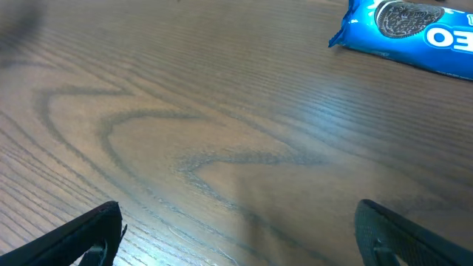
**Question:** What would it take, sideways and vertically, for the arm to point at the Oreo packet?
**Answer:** right 14.1 centimeters / up 6.4 centimeters

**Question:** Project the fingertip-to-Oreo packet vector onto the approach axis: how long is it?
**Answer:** approximately 12.9 centimeters

